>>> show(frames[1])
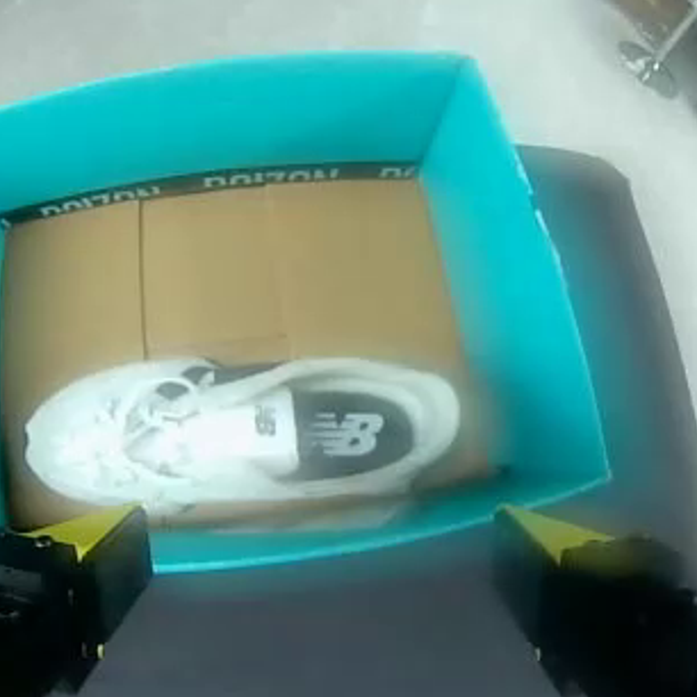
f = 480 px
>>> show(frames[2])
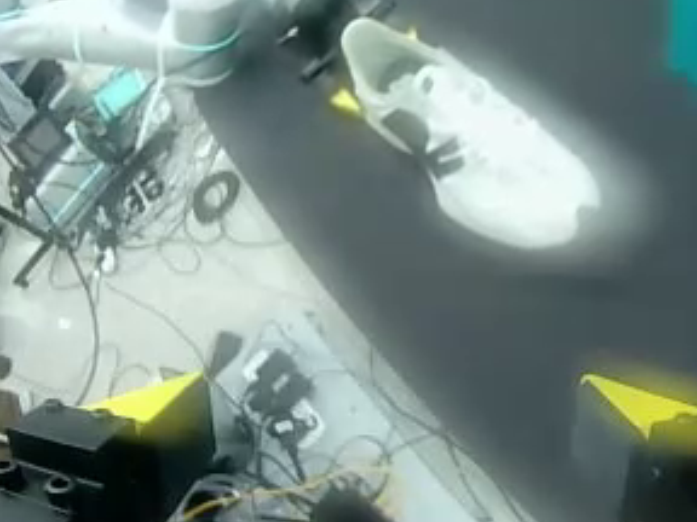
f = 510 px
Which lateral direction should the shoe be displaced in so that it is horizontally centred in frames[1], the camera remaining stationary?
right
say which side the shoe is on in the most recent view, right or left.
right
